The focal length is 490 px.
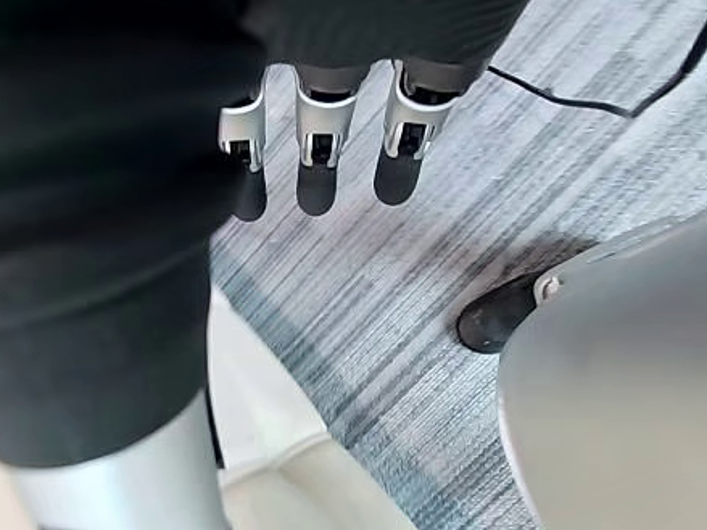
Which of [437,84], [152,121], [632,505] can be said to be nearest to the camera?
[152,121]

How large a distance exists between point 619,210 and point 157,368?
1.957 feet

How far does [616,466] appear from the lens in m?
0.157

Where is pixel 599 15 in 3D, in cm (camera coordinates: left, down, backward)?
(-27.2, -28.0, -58.3)

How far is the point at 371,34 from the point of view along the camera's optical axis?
0.079 m

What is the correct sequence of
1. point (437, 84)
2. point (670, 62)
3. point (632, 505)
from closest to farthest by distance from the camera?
point (437, 84) → point (632, 505) → point (670, 62)

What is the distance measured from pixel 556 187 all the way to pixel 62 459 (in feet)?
1.946

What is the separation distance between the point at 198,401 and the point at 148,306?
2.0cm

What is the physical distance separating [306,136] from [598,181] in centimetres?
50.1

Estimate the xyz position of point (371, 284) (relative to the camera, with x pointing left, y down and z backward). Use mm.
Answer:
(-20, 24, -614)

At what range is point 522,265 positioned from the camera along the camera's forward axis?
58.0 centimetres

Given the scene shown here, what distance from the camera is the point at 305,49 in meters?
0.078

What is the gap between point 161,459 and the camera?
0.066 meters

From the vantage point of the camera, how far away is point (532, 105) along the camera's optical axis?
0.593m

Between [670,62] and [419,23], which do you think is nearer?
[419,23]

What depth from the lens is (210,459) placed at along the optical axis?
0.245 feet

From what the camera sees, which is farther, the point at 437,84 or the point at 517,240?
the point at 517,240

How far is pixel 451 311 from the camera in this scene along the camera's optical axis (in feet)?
1.939

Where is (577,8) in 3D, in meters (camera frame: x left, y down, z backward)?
(-0.251, -0.292, -0.589)

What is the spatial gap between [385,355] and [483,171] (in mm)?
246

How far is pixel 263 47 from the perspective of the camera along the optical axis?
6.1cm

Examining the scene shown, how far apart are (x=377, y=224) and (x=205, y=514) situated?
0.554m
